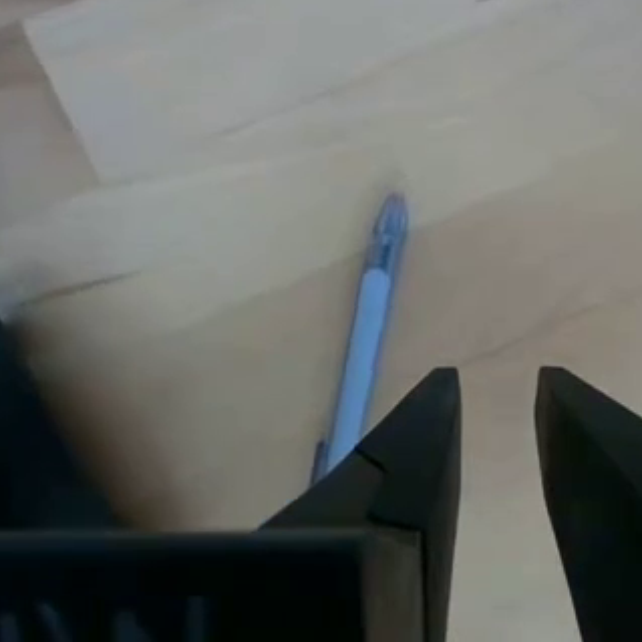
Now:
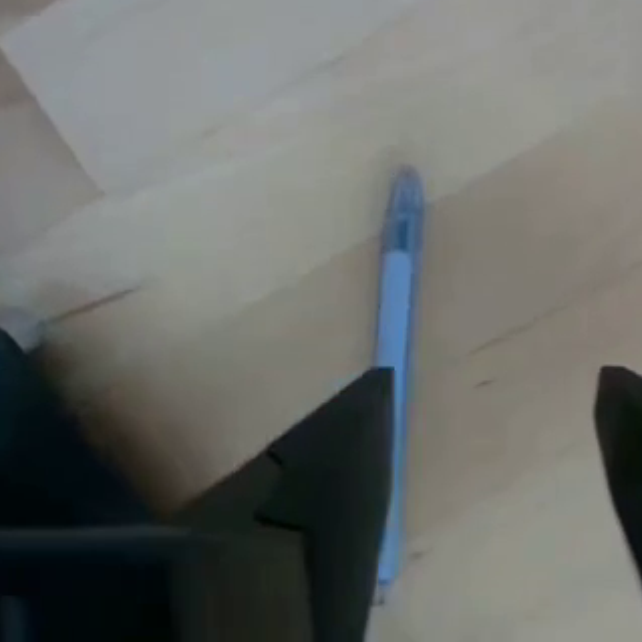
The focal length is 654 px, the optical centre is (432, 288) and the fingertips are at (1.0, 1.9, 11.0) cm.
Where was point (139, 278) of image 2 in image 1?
[127, 267]
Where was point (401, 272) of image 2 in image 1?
[379, 290]
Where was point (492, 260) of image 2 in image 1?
[462, 289]
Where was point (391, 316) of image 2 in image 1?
[364, 331]
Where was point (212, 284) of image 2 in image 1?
[196, 282]
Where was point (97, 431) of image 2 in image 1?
[56, 414]
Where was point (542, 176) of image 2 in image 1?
[514, 217]
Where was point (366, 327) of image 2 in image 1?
[338, 339]
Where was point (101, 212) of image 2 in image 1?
[98, 199]
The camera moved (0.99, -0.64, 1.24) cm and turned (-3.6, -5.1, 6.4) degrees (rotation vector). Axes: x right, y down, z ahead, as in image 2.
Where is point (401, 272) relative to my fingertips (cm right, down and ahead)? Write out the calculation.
Same point in image 1: (379, 290)
Lens distortion: small
Without the rotation = (379, 290) rotated by (3.6, 5.1, -6.4) degrees = (435, 252)
Disparity in x = 435 - 401 = 34 px
Pixels from centre = 435 - 432 = 3 px
Depth = (focal length × move right - pixels from centre × move ahead) / disparity = (654 × 0.99 - 3 × 1.24) / 34 = (647.46 - 3.72) / 34 = 643.74 / 34 = 18.9 cm
Right of the camera = (x - centre x) × depth / focal length = (401 - 432) × 18.9 / 654 = -0.9 cm
Down from the camera = (y - centre y) × depth / focal length = (272 - 288) × 18.9 / 654 = -0.5 cm
Offset = (right, down, depth) - fingertips = (-0.9, -0.5, 18.9) - (1.0, 1.9, 11.0) = (-1.9, -2.4, 7.9) cm
Would the fingertips close on that exact spot? no
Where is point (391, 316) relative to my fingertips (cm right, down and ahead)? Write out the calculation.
Same point in image 1: (364, 331)
Lens distortion: small
Without the rotation = (364, 331) rotated by (3.6, 5.1, -6.4) degrees = (425, 294)
Disparity in x = 425 - 391 = 34 px
Pixels from centre = 425 - 432 = -7 px
Depth = (focal length × move right - pixels from centre × move ahead) / disparity = (654 × 0.99 - (-7) × 1.24) / 34 = (647.46 - (-8.68)) / 34 = 656.14 / 34 = 19.3 cm
Right of the camera = (x - centre x) × depth / focal length = (391 - 432) × 19.3 / 654 = -1.2 cm
Down from the camera = (y - centre y) × depth / focal length = (316 - 288) × 19.3 / 654 = 0.8 cm
Offset = (right, down, depth) - fingertips = (-1.2, 0.8, 19.3) - (1.0, 1.9, 11.0) = (-2.2, -1.1, 8.3) cm
Would the fingertips close on that exact spot? no
